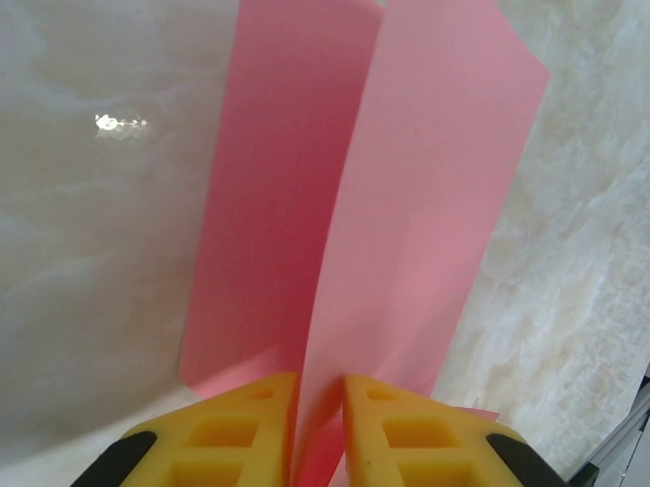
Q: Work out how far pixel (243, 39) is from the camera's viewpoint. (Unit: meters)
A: 0.079 m, roughly.
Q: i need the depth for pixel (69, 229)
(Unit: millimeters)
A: Around 73 mm.
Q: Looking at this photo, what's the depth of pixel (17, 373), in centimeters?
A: 7.5 cm.
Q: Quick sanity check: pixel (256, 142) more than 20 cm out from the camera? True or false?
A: False
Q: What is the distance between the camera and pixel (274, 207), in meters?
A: It's 0.091 m away.
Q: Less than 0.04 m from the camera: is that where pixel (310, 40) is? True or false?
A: False
